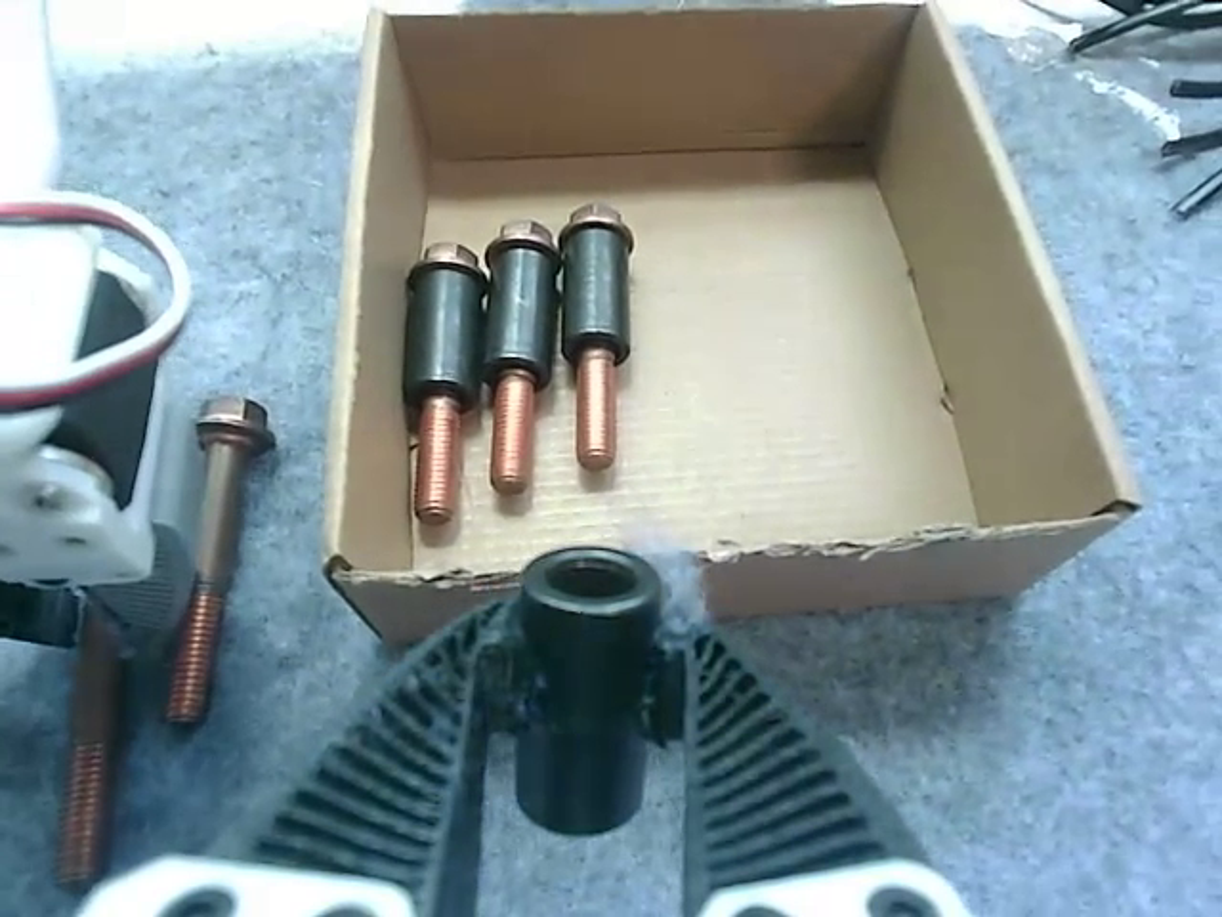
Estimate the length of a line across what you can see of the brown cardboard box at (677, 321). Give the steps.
True span ≈ 15.2 cm
Edge pixels: (340, 328), (1067, 314)
Apparent span = √((1067 − 340)² + (328 − 314)²) = 727 px
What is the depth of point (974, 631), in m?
0.20
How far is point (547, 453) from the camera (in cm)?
21.9
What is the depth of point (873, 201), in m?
0.26
